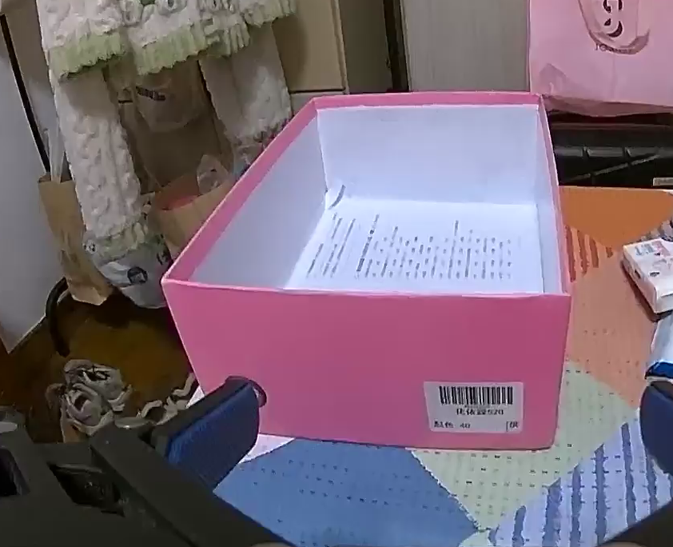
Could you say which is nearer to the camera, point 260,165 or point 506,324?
point 506,324

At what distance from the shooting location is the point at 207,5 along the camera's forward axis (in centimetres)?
99.7

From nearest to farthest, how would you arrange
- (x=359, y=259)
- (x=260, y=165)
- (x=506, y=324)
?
(x=506, y=324) < (x=260, y=165) < (x=359, y=259)

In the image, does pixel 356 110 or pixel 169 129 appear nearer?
pixel 356 110

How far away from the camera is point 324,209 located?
1.816 ft

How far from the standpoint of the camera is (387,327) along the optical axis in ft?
0.897

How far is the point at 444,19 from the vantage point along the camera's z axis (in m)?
1.061

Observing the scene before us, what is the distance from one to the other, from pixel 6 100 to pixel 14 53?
118mm

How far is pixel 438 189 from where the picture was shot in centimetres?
53.2

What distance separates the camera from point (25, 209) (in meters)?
1.414

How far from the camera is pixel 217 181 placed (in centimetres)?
122.3

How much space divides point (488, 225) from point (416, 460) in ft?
0.827

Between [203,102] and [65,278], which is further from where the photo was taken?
[65,278]

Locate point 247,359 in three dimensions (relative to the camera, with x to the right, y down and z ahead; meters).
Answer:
(-0.048, 0.045, 0.312)

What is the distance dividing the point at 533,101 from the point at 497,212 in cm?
10.5

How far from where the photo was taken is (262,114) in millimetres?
1300

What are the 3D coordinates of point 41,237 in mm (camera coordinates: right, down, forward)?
(-803, -87, 1469)

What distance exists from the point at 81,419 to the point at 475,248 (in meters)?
1.115

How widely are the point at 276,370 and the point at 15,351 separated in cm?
137.5

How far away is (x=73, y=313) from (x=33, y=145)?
0.485 metres

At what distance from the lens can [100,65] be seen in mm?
887

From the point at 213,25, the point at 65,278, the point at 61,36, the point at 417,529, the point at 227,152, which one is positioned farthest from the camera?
the point at 65,278

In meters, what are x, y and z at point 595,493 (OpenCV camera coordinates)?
(0.128, 0.115, 0.272)
